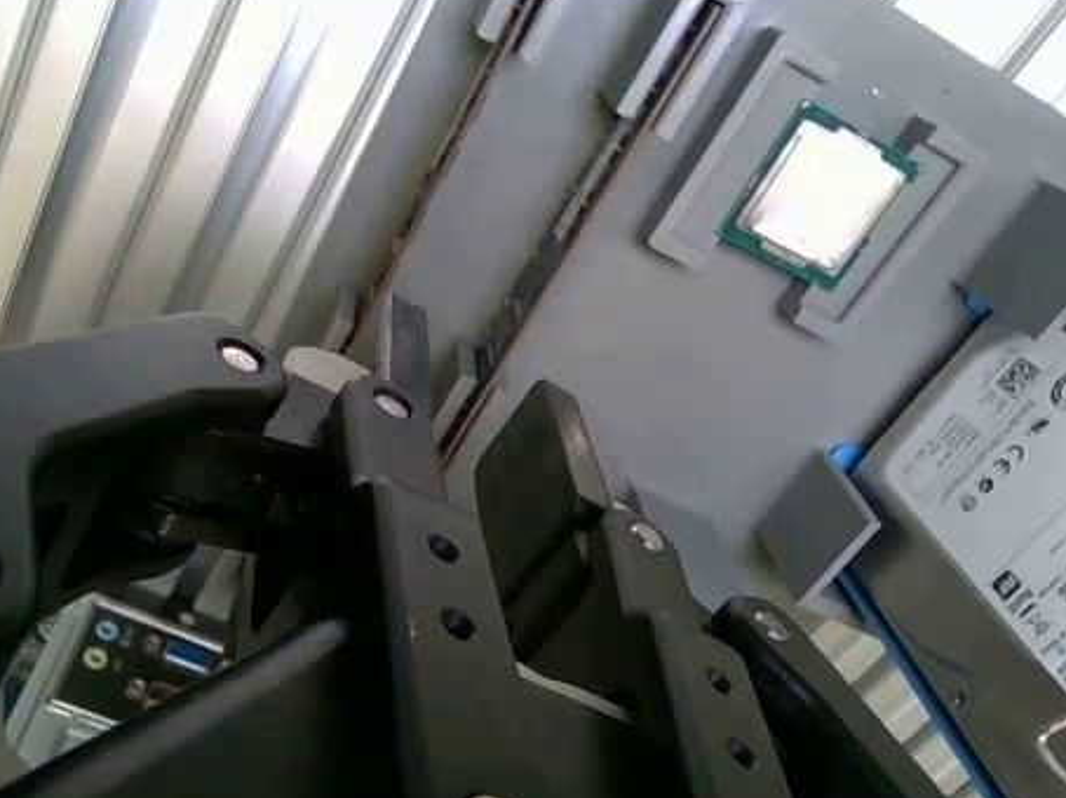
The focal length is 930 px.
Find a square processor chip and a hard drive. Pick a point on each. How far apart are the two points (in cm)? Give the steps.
Square processor chip: at (830, 184), depth ≈ 22.9 cm
Hard drive: at (1064, 491), depth ≈ 21.3 cm
Offset across the image ≈ 8.9 cm
Depth offset = 22.9 - 21.3 = 1.6 cm
Total distance = √(offset across the image² + depth offset²) = √(8.9² + 1.6²) = 9.0 cm
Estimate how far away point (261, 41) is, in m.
0.23
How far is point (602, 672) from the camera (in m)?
0.10
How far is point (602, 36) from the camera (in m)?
0.22
